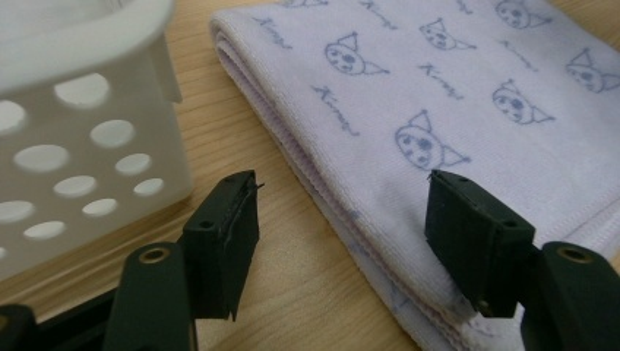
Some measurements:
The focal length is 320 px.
Operator: What's the range from the camera to the spot at pixel (367, 214)?
Robot: 10.5 centimetres
Operator: Depth of the spot at pixel (60, 246) from the viewer?
Robot: 10.1 centimetres
Operator: Say how far the spot at pixel (294, 212) is from the spot at pixel (367, 214).
Robot: 3.5 centimetres
Operator: In this picture, how far from the camera is the spot at pixel (475, 303)?
Robot: 7.3 centimetres
Operator: I'd like the distance from the camera to the spot at pixel (170, 38).
Robot: 17.1 centimetres
